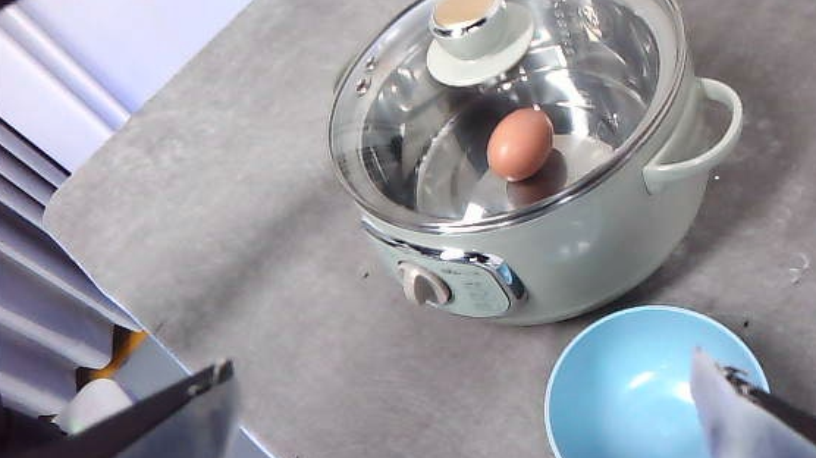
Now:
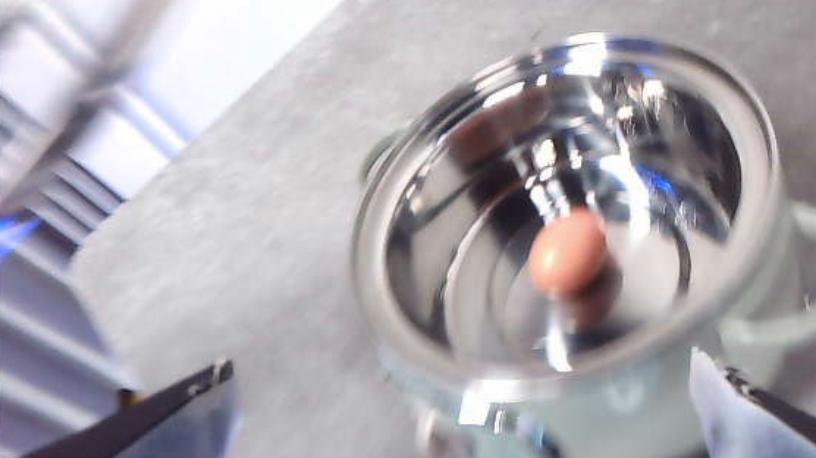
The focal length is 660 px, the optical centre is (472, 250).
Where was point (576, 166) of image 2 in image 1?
[526, 82]
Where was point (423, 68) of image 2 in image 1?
[377, 16]
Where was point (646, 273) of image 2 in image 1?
[587, 164]
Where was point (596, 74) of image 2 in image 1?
out of view
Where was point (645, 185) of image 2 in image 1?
[582, 96]
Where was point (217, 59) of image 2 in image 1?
[160, 32]
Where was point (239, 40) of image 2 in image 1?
[182, 12]
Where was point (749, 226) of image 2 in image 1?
[661, 92]
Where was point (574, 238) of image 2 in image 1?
[525, 130]
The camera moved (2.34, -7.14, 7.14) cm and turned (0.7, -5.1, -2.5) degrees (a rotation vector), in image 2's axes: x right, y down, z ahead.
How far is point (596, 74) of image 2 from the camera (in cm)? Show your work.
Same point in image 1: out of view, so can't triangulate
Estimated depth ≈ 40.3 cm
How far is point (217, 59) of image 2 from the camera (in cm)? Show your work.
Same point in image 1: (160, 32)
Lens distortion: small
Without the rotation = (160, 32) rotated by (-0.7, 5.1, 2.5) degrees = (239, 37)
Parallax in x = 239 − 217 = 22 px
Pixels from centre = 239 − 472 = -233 px
Depth = (focal length × move right − pixels from centre × move ahead) ÷ parallax = (660 × 2.34 − (-233) × 7.14) ÷ 22 = (1544.4 − (-1663.62)) ÷ 22 = 3208.02 ÷ 22 = 145.8 cm
